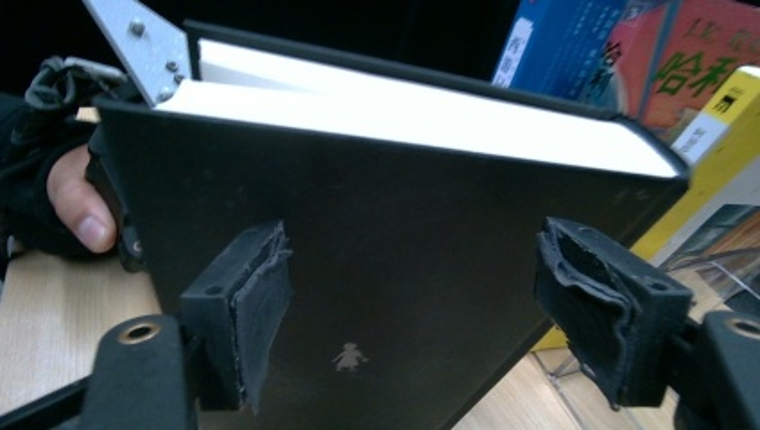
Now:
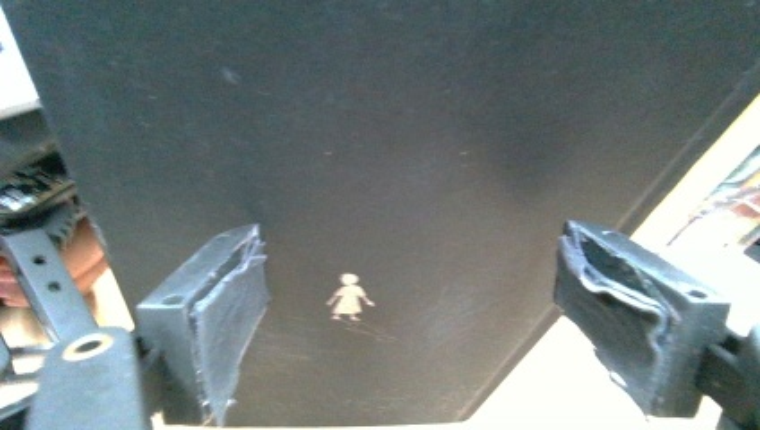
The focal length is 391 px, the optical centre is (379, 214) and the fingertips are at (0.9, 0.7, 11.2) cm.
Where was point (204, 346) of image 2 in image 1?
[242, 335]
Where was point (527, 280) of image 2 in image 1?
[488, 342]
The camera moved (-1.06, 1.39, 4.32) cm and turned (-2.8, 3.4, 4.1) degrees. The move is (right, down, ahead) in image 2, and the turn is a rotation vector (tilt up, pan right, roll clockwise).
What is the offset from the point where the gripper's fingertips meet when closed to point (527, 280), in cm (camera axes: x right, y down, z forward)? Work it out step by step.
Same point in image 1: (488, 342)
Lens distortion: small
Without the rotation = (488, 342) rotated by (2.8, -3.4, -4.1) degrees = (470, 312)
Shift in x = 470 - 527 = -57 px
Pixels from centre = 470 - 379 = 91 px
Depth = (focal length * move right - pixels from centre * move ahead) / shift = (391 * (-1.06) - 91 * 4.32) / (-57) = (-414.46 - 393.12) / (-57) = -807.58 / (-57) = 14.2 cm
Right of the camera = (x - centre x) * depth / focal length = (527 - 379) * 14.2 / 391 = 5.4 cm
Down from the camera = (y - centre y) * depth / focal length = (280 - 214) * 14.2 / 391 = 2.4 cm
Offset = (right, down, depth) - fingertips = (5.4, 2.4, 14.2) - (0.9, 0.7, 11.2) = (4.5, 1.7, 3.0) cm
Is that point where the fingertips would close? no
